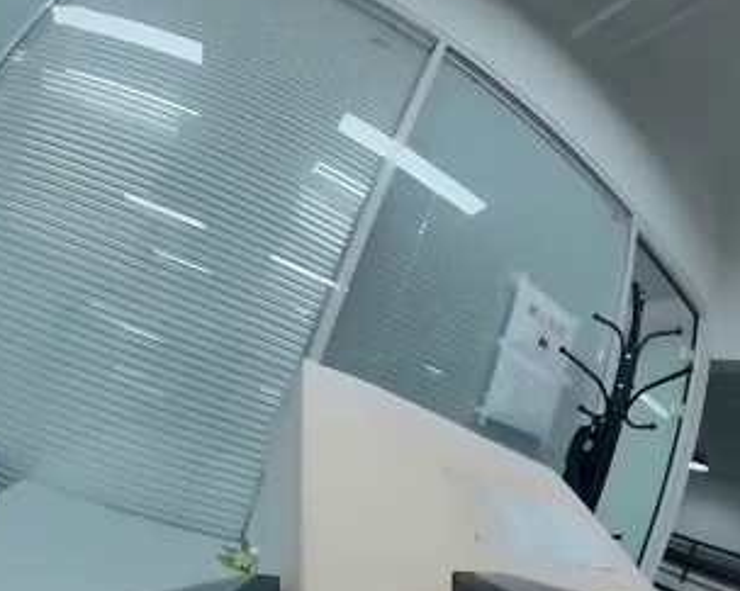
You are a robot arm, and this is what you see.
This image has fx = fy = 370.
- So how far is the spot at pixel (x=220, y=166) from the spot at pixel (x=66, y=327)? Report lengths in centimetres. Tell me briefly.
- I'd say 50.0 centimetres.
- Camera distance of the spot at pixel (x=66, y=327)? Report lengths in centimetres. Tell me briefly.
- About 65.1 centimetres.
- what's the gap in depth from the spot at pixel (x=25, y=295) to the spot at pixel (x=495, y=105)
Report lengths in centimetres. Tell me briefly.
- By about 62.8 centimetres.
